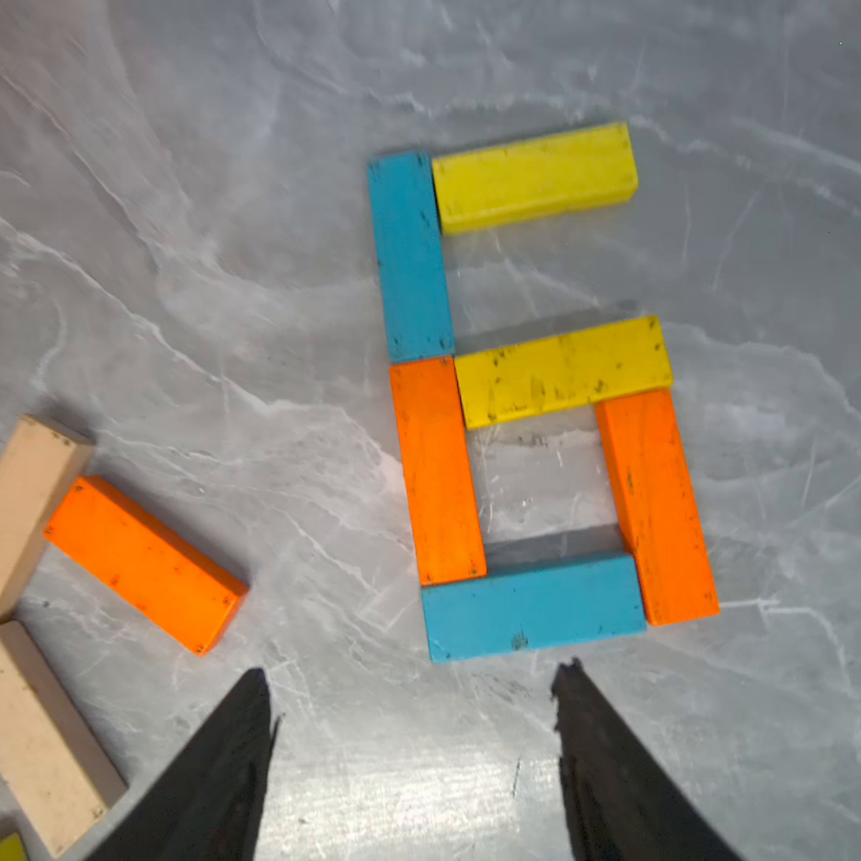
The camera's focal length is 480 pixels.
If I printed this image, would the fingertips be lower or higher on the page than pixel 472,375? lower
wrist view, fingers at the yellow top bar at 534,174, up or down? up
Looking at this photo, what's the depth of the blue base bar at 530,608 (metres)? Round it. 0.20 metres
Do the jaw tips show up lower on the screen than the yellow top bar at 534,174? yes
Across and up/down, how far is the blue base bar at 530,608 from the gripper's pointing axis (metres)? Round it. 0.05 metres right and 0.07 metres down
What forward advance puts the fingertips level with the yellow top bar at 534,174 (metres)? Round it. 0.18 metres
